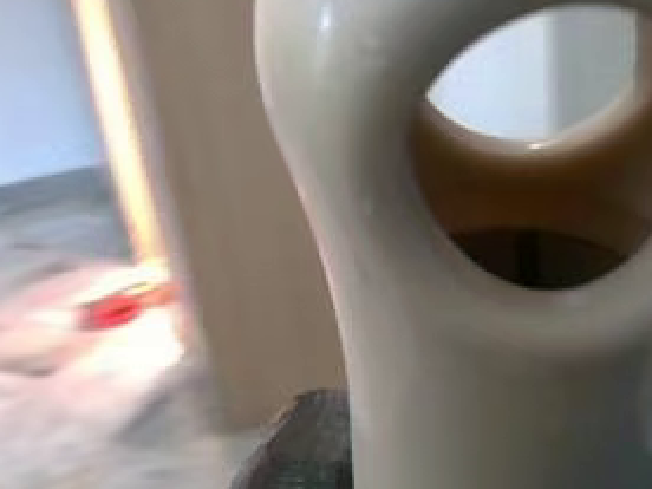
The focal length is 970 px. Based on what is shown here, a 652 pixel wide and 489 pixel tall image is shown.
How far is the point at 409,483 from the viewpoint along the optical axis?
0.059 meters

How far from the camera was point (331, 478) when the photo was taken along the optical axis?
7.0cm

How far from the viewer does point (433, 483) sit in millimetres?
58

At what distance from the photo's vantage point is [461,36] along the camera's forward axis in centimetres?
7.6
